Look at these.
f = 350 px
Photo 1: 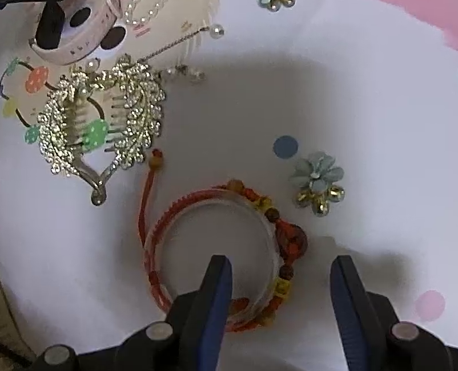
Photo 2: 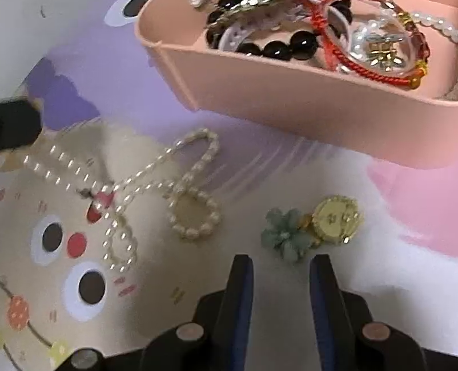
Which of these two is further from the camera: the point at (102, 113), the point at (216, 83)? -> point at (102, 113)
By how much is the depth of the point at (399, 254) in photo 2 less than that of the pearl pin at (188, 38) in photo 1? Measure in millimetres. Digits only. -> 53
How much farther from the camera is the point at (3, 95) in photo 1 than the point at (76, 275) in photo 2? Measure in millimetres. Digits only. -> 43
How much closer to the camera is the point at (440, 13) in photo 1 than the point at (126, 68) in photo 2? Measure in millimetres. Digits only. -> 83
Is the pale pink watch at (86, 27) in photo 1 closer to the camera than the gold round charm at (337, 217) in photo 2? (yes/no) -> no
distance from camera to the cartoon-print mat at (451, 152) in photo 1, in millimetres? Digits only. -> 128
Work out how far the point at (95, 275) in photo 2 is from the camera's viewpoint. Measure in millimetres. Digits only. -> 161
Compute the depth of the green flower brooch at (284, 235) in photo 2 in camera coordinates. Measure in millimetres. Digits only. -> 140
